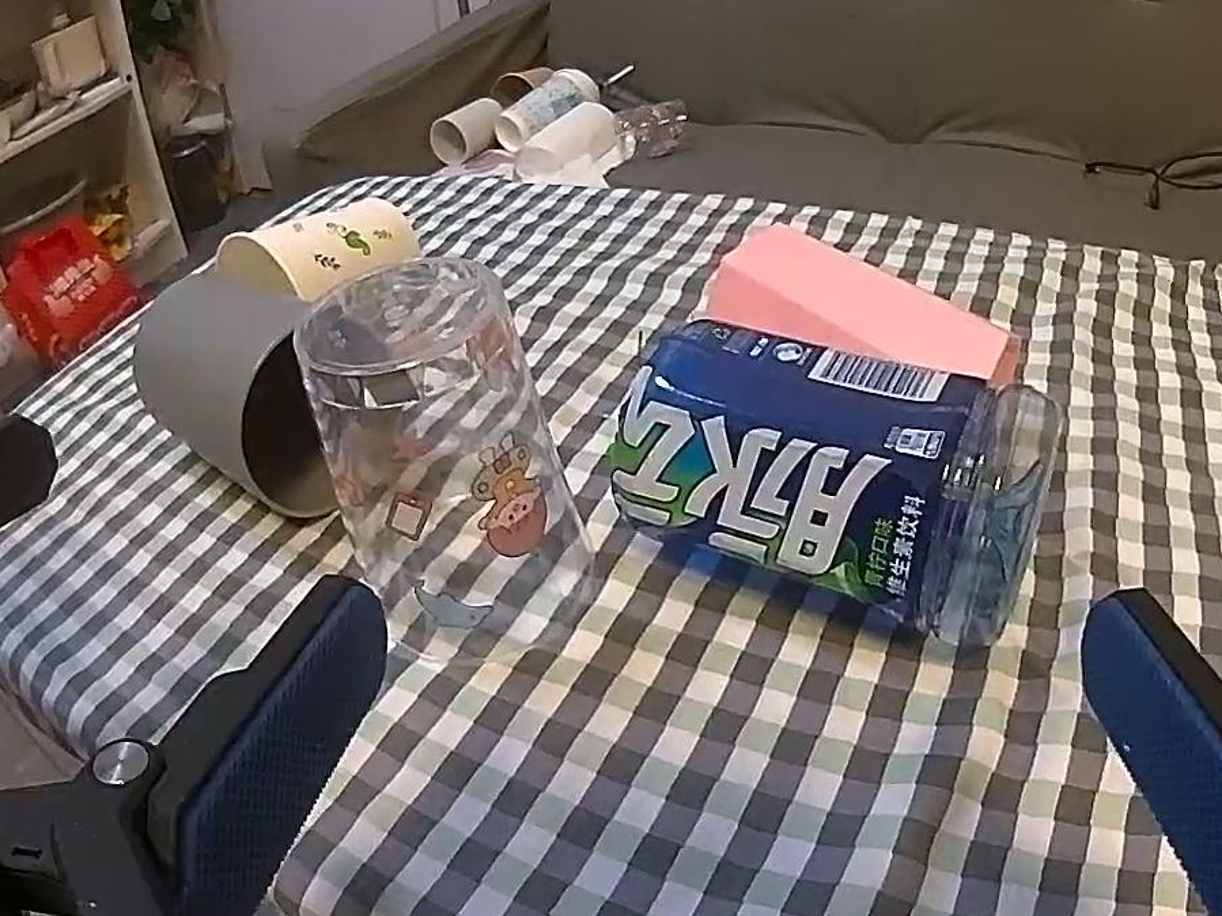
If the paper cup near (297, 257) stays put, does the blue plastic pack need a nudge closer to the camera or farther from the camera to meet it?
farther

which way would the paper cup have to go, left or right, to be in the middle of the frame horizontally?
right

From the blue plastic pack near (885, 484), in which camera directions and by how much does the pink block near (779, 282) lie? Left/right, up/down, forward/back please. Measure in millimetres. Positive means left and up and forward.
[20, 53, 83]

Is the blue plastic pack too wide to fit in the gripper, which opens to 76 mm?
No

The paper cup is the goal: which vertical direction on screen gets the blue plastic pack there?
up

